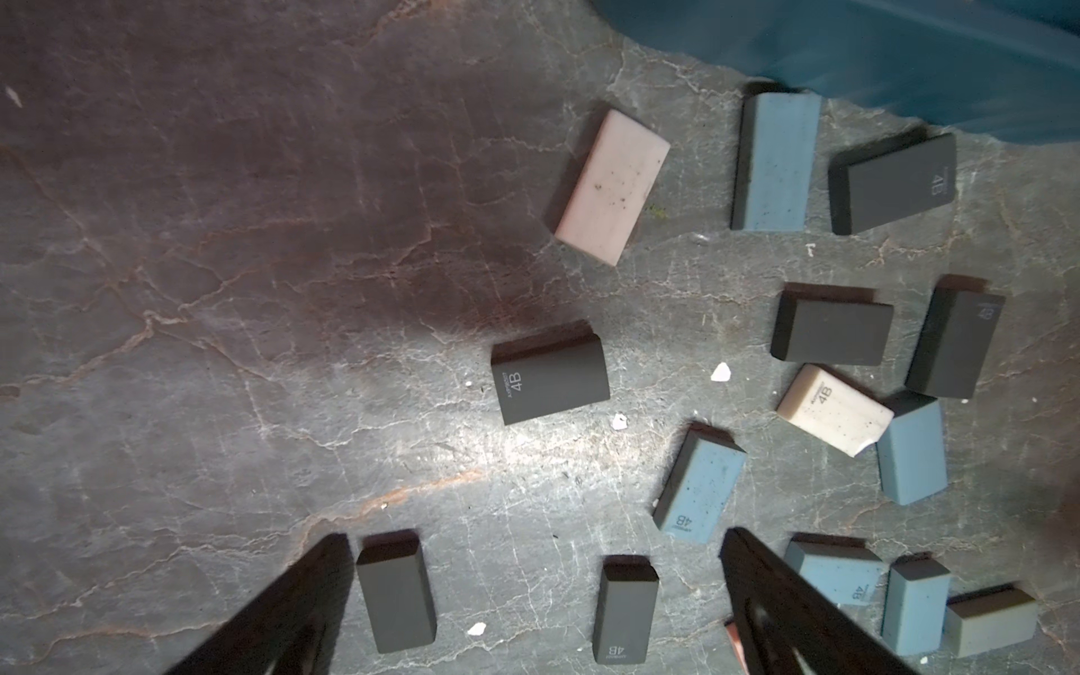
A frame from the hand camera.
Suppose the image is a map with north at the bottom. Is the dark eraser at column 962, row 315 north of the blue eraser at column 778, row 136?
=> Yes
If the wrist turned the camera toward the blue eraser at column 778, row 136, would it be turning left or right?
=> Right
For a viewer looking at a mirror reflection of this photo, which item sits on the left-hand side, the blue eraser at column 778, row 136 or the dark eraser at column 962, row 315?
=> The dark eraser
